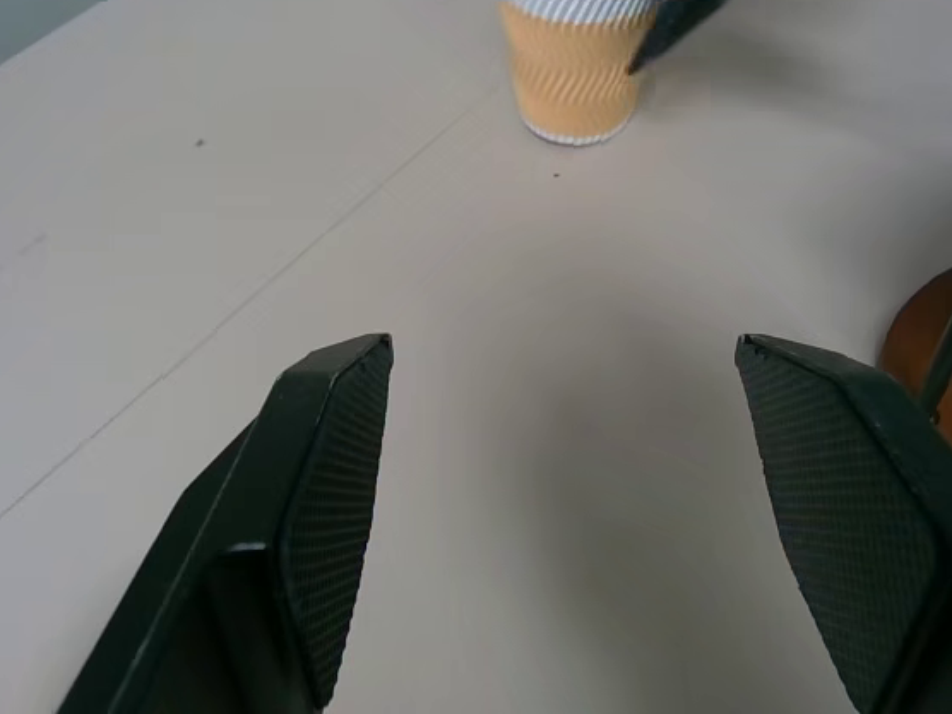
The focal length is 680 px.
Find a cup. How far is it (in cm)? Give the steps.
Pixel: (577, 24)
Endpoints: (502, 18), (653, 18)
Span in the image = 653 − 502 = 151 px
Actual span ≈ 6.0 cm
Depth = focal length × actual span / span in the image = 680 × 6.0 / 151 = 27.0 cm
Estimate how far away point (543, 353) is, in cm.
26.1
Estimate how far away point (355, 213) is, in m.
0.343
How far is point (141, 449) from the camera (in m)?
0.290
